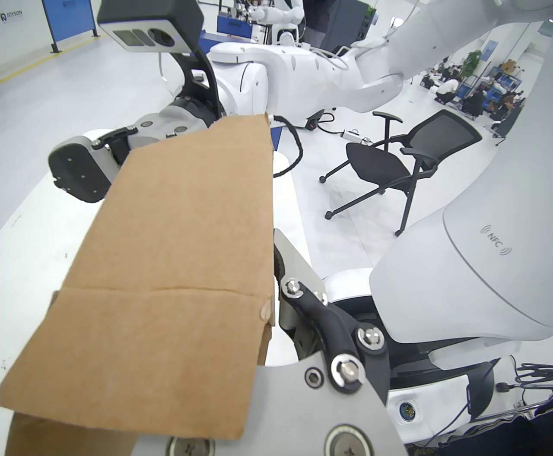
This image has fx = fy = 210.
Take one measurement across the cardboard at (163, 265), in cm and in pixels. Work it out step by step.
Physical span ≈ 13.7 cm
Endpoints: (112, 437), (204, 131)
Span in pixels = √((204 - 112)² + (437 - 131)²) = 320 px
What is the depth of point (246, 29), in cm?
215.1
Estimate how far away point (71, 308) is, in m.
0.059
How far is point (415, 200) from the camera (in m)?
1.978
